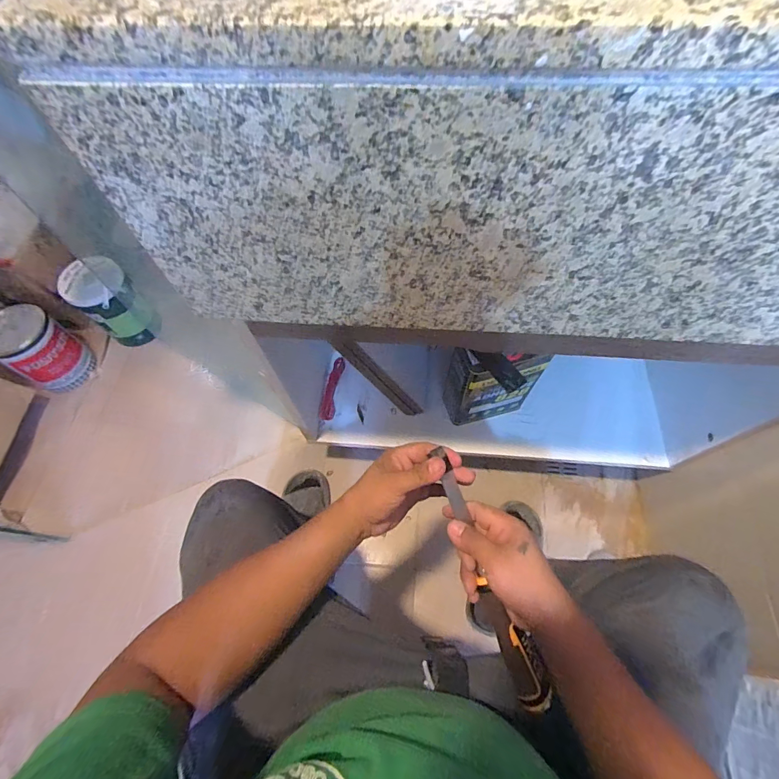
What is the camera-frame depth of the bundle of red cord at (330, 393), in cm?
93.5
